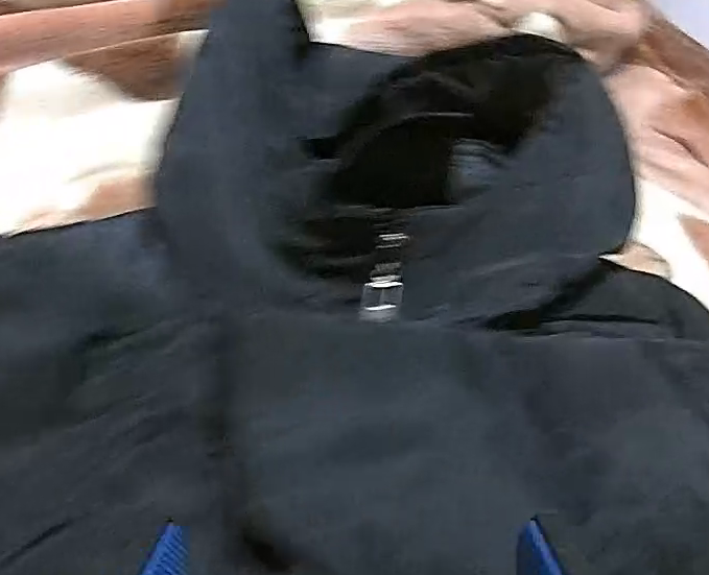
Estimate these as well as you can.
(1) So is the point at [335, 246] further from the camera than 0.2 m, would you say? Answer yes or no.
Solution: yes
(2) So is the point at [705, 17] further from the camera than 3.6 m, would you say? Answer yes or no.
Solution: no
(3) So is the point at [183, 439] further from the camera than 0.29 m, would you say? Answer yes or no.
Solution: no
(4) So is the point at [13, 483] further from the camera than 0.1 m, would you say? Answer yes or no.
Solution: yes
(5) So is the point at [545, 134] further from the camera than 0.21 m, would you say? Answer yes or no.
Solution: yes
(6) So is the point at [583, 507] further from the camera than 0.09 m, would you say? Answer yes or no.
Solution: yes
